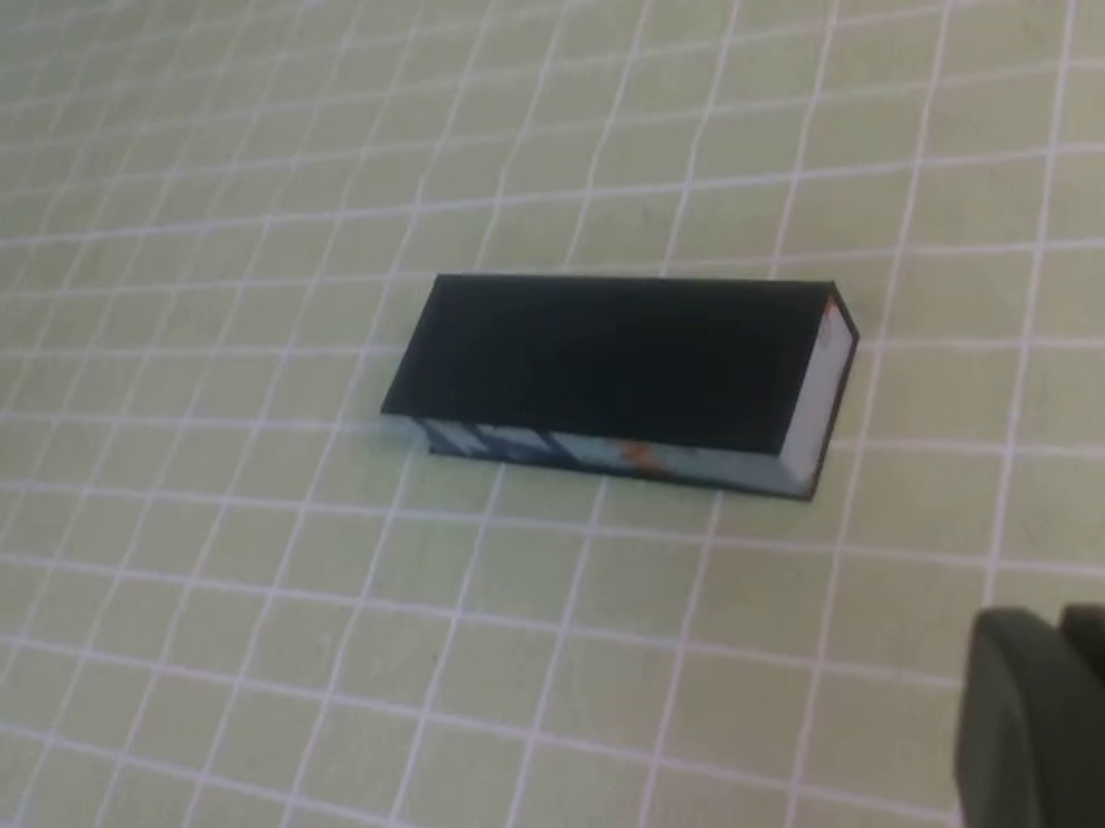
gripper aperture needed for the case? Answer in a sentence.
The width of the case is 73 mm.

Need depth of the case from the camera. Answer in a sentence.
Seen from the camera, the case lies at a depth of 423 mm.

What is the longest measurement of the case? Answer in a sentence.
The overall length of the case works out to 174 mm.

